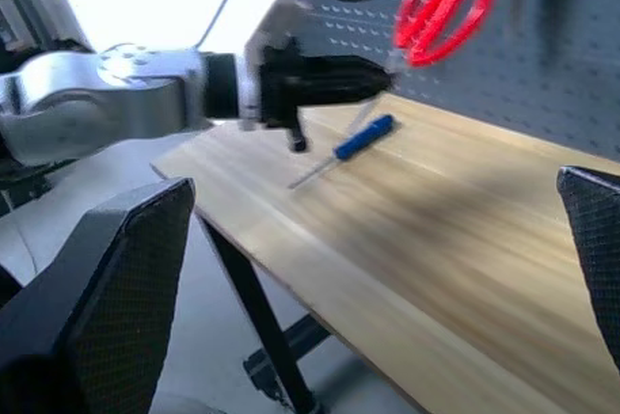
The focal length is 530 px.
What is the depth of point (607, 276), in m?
0.087
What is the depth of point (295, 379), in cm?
98.1
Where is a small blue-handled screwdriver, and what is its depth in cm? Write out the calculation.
Pixel: (380, 128)
Opposite edges: (289, 187), (393, 119)
Size in the image = sqrt((393 - 289)^2 + (187 - 119)^2) = 124 px
Real size ≈ 14.8 cm
Distance from the camera = focal length * real size / size in the image = 530 * 14.8 / 124 = 63.3 cm
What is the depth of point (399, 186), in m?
0.545
